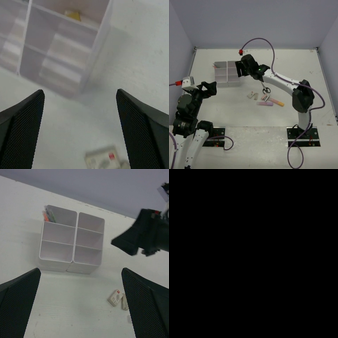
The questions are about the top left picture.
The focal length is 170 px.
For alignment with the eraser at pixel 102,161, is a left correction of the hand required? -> No
